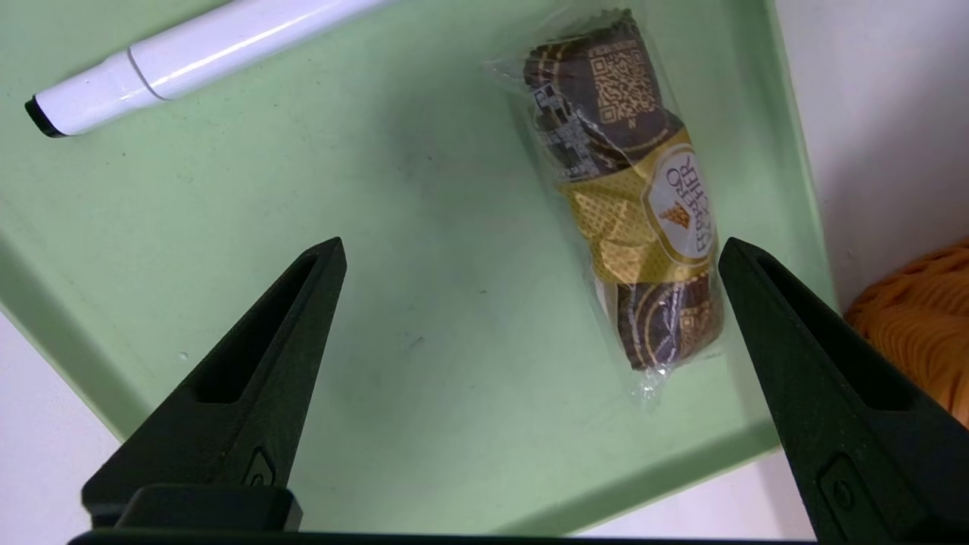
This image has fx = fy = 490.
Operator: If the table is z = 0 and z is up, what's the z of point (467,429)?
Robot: 0 millimeters.
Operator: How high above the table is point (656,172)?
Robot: 37 millimeters.
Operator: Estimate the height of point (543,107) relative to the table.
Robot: 29 millimeters.
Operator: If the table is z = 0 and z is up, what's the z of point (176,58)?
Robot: 17 millimeters.
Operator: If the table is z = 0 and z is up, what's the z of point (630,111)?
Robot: 34 millimeters.
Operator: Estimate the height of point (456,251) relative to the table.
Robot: 0 millimeters.
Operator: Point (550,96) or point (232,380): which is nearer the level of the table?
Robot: Point (550,96).
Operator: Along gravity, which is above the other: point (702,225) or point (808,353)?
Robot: Point (808,353).
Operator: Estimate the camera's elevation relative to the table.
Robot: 175 millimeters.
